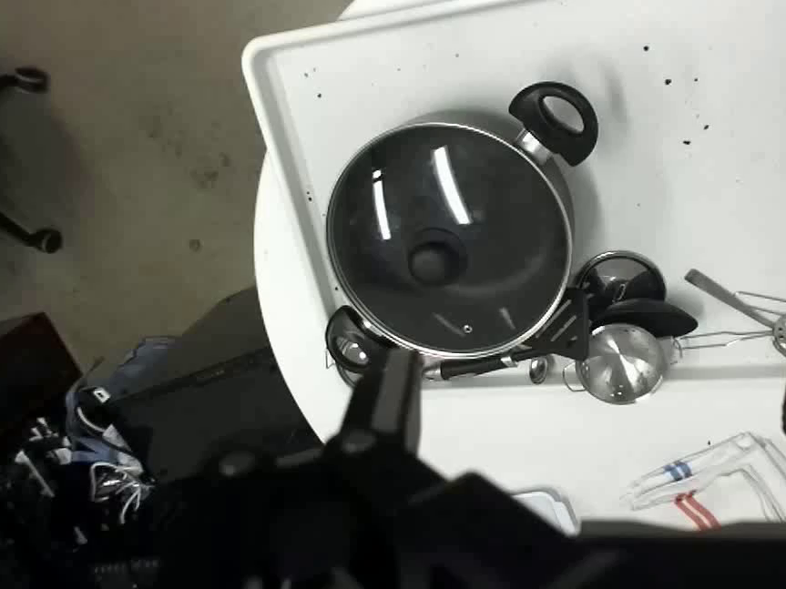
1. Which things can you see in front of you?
I can see a big pot with a glass lid, a black slotted spatula, a small metal pot, a small lid, other metal utensils, a white tray and a cloth with blue and red stripes.
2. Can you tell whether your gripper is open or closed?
No, my gripper is too dark and blurry here to tell whether it's open or closed.
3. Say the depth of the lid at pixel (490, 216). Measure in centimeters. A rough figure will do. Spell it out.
sixty-five centimetres
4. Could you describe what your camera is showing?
My camera looks down on a white table beside a concrete floor, where a large dark pot with a glass lid sits among smaller kitchenware in a white tray, with part of my dark gripper blurred in the foreground.
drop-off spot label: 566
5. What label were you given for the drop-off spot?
Label 566
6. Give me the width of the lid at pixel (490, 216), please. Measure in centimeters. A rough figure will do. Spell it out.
twenty-five centimetres
